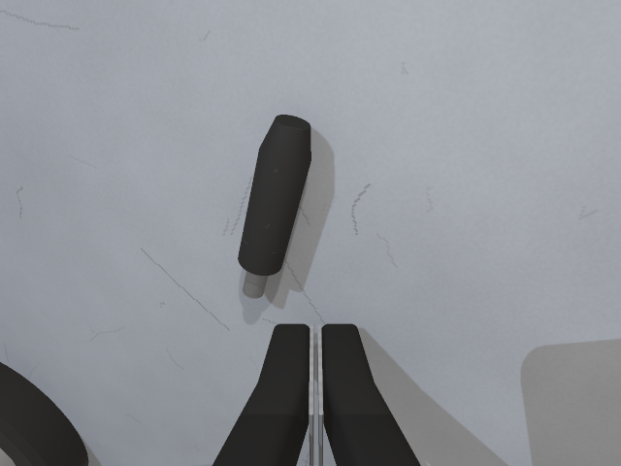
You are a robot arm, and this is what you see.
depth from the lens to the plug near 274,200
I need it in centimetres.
About 8.5 cm.

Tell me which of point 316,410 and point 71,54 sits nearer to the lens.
Point 71,54.

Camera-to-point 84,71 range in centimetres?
About 9.9 cm.

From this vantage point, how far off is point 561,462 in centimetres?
About 10.4 cm.

